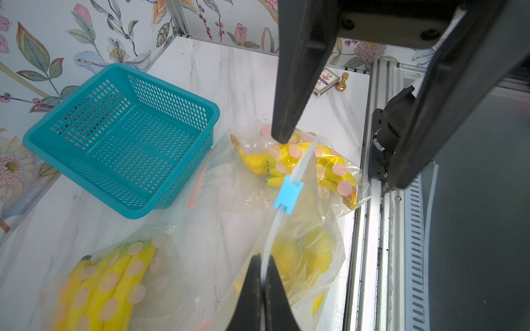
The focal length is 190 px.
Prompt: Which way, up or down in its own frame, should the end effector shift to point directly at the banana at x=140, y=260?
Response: down

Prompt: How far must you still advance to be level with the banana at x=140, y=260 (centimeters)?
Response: 15 centimeters

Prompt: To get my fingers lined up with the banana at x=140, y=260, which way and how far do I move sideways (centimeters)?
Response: 21 centimeters to the left

